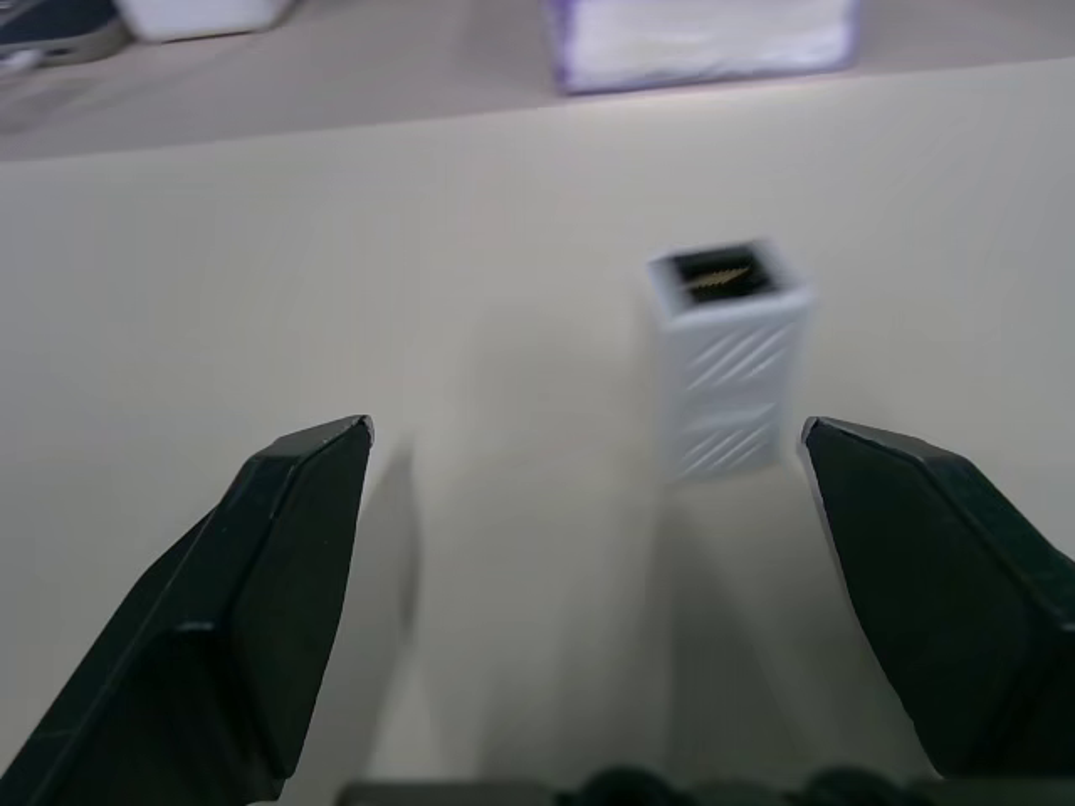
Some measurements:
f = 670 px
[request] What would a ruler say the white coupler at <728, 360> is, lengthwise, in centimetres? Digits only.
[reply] 3.8
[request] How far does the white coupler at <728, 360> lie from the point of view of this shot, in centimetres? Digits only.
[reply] 9.9
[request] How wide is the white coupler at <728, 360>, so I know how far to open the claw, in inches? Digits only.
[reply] 0.8
